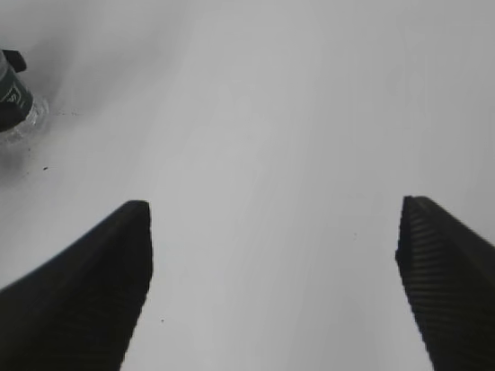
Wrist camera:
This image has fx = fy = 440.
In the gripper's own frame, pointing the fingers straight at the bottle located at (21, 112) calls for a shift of 8.6 inches left and 2.6 inches down.
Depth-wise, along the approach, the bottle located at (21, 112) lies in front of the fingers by 10.6 inches.
